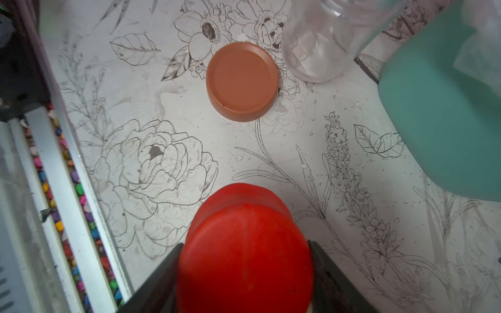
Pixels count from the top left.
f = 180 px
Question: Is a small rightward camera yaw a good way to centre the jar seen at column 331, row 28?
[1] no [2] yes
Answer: [2]

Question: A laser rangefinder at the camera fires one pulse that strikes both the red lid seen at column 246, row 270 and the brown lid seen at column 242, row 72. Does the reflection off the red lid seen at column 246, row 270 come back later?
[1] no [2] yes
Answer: [1]

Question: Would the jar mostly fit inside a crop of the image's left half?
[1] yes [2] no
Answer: [2]

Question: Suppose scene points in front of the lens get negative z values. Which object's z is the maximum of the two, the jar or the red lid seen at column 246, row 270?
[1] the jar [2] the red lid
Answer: [2]

